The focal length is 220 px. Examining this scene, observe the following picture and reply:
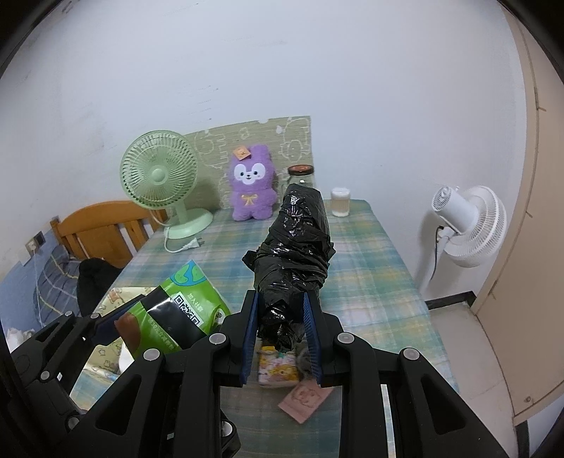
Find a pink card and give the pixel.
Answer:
[302,400]

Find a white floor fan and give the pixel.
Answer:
[469, 224]

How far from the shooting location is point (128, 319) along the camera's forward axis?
0.334ft

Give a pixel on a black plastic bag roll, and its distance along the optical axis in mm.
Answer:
[295,247], 129 mm

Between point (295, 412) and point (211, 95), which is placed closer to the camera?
point (295, 412)

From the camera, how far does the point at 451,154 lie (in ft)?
1.84

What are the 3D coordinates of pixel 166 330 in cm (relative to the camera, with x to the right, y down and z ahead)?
(-6.6, 5.1, 10.6)

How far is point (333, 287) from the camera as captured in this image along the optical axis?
382 mm

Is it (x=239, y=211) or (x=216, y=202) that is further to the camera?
(x=216, y=202)

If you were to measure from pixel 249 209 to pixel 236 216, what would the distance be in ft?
0.16

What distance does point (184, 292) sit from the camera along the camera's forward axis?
11.6cm

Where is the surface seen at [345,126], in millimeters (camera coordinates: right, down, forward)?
(197, -349, 567)

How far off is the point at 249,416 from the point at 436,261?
72.7 centimetres

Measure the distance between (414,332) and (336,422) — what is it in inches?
7.11

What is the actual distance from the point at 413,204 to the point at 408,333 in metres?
0.58

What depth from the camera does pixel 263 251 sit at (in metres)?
0.14

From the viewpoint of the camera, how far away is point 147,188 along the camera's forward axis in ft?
1.53

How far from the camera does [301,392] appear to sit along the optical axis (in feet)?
0.73

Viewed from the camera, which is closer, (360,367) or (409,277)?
(360,367)

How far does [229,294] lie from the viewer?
1.297 feet

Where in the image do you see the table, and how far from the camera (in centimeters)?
[370, 268], 40.9 centimeters
